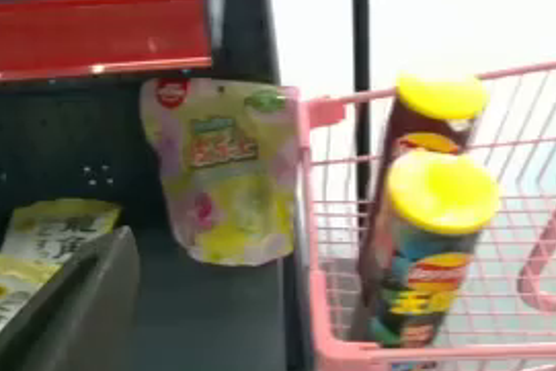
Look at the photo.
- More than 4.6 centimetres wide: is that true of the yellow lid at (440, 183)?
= Yes
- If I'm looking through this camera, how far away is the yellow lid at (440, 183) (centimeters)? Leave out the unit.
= 41.3
